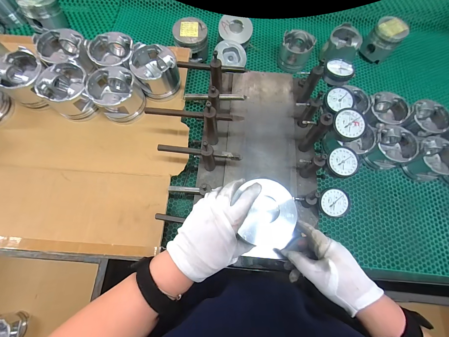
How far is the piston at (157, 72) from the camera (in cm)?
49.6
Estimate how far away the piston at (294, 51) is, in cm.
65.4
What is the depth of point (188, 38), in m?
0.606
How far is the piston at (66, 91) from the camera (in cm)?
47.2
